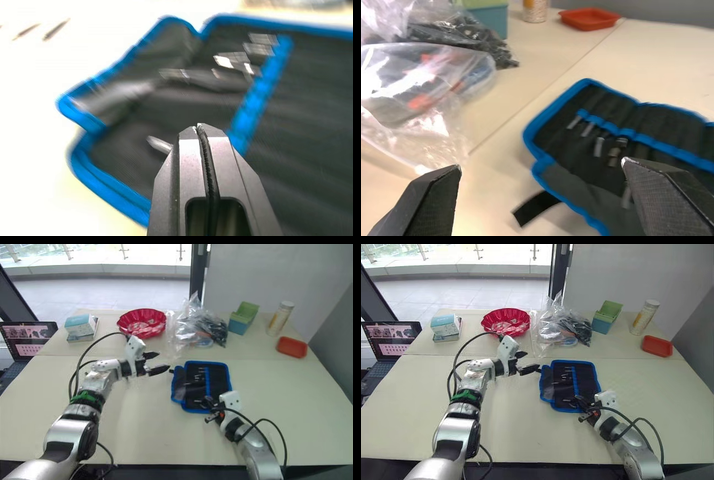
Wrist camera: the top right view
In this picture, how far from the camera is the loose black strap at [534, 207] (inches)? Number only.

7.1

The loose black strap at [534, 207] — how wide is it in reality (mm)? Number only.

14

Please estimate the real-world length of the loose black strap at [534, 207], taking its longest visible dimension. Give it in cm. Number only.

3.3

